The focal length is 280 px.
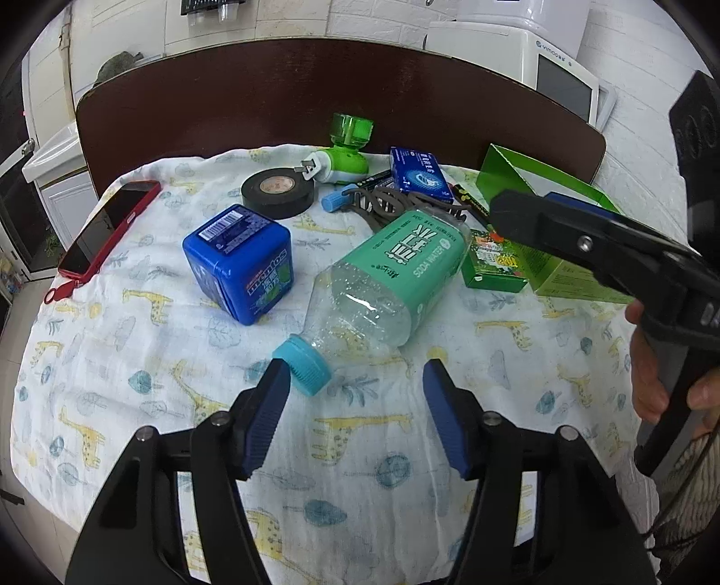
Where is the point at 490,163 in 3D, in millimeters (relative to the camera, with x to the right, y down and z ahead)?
(172, -174, 308)

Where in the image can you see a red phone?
[108,230]

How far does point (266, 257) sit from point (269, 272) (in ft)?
0.041

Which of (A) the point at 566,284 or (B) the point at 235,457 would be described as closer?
(B) the point at 235,457

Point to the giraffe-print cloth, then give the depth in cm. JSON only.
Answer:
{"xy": [360, 450], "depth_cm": 13.5}

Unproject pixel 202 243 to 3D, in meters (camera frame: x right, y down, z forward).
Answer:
(-0.096, -0.031, 0.146)

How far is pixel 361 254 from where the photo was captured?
15.5 cm

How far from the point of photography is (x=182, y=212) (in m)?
0.241

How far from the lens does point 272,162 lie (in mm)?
289

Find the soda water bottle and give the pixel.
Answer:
(396, 275)

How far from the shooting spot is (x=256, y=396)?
0.089 metres

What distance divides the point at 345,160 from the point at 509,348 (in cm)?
23.4

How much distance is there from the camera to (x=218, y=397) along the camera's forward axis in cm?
14.1

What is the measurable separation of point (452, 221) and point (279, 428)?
17.5 centimetres

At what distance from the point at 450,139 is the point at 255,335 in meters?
0.326

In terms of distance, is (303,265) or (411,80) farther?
(411,80)

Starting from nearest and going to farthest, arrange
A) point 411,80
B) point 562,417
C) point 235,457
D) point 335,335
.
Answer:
1. point 235,457
2. point 335,335
3. point 562,417
4. point 411,80

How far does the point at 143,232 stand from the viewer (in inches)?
8.57

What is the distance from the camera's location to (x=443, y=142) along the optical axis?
1.017 feet

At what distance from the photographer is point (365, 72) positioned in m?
0.230
